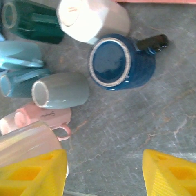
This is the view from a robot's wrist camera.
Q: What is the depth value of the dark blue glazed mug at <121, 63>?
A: 8.7 inches
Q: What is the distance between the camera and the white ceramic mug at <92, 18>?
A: 8.7 inches
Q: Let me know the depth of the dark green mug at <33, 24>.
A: 12.8 inches
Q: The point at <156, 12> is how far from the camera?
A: 10.2 inches
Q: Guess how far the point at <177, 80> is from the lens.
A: 10.1 inches
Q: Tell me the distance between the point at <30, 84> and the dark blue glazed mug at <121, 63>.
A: 10.7 inches
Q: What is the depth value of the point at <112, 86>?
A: 9.2 inches
